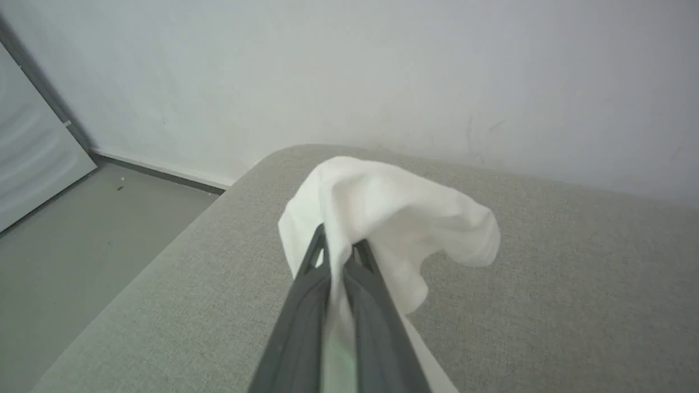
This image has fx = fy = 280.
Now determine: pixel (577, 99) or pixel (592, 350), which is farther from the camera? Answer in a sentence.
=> Pixel (577, 99) lies farther out.
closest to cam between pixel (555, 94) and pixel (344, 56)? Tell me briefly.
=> Pixel (555, 94), I think.
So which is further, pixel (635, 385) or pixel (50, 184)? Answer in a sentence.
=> Pixel (50, 184) is the farther one.
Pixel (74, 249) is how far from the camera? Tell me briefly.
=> 85.5 centimetres from the camera.
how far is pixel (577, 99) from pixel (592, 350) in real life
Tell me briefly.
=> Looks like 30.7 centimetres.
